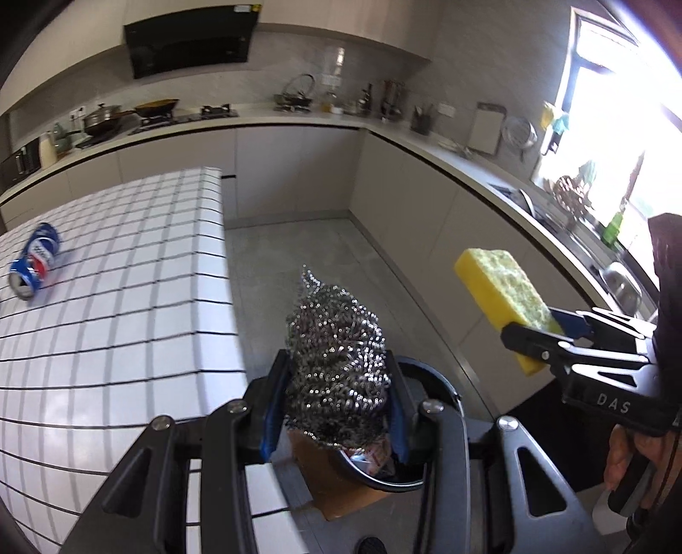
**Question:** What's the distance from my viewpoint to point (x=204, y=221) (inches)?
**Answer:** I'd estimate 12.7 in.

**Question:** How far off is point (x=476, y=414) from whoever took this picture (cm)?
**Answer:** Roughly 102.8 cm from the viewpoint.

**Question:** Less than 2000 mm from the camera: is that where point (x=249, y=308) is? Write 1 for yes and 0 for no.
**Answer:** 1

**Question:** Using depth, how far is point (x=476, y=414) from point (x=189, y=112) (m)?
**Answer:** About 2.612 m apart.

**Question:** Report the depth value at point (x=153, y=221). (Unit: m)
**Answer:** Roughly 0.307 m.

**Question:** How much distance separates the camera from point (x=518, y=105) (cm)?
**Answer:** Depth: 91.8 cm.

